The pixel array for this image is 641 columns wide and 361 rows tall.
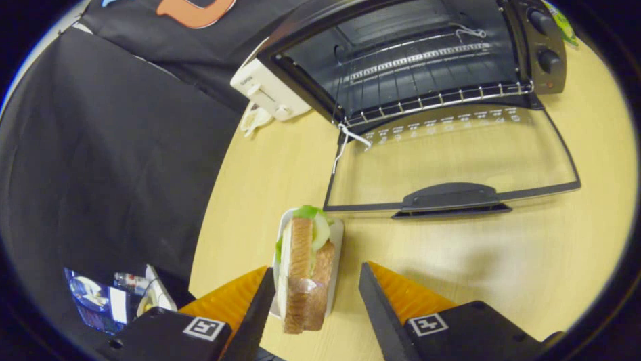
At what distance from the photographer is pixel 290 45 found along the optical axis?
167 mm

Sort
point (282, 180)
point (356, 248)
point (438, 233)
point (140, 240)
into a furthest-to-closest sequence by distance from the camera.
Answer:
point (140, 240)
point (282, 180)
point (356, 248)
point (438, 233)

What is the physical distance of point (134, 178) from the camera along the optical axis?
603mm

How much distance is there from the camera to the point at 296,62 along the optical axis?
0.196 meters

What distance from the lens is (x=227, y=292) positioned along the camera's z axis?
0.313 ft

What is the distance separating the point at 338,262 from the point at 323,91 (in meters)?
0.221

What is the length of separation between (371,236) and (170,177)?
81.5cm

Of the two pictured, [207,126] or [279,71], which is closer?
[279,71]

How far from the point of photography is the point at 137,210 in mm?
621

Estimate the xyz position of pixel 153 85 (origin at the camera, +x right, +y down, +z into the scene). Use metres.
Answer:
(-0.658, -0.435, 0.578)

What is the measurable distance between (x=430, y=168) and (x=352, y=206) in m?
0.095

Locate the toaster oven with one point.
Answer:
[419, 49]

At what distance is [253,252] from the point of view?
0.305 m

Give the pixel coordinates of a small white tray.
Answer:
(337,252)

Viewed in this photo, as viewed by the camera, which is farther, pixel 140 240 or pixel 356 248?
pixel 140 240

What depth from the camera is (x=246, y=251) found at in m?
0.316

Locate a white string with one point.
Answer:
(344, 139)

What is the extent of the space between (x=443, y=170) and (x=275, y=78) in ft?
0.942

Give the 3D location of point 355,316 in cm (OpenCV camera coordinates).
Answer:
(3.5, 15.2, 17.0)

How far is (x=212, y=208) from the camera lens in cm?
46.8

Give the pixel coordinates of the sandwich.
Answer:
[304,272]

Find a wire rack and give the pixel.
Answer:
(439,97)

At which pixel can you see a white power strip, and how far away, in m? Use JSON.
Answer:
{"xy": [267, 90], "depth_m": 0.336}
